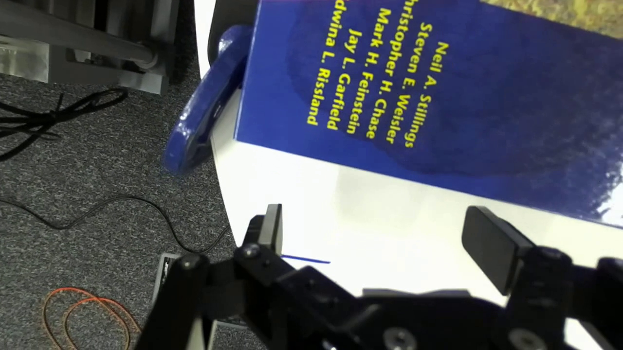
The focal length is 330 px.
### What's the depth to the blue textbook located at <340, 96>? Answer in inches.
5.3 inches.

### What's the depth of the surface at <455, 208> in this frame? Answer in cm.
22.6 centimeters.

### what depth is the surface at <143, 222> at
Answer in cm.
97.0 centimeters.

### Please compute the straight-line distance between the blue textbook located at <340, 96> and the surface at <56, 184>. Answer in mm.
1074 millimeters.

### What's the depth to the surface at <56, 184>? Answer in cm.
93.5 centimeters.

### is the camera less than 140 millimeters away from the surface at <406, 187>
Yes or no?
No.

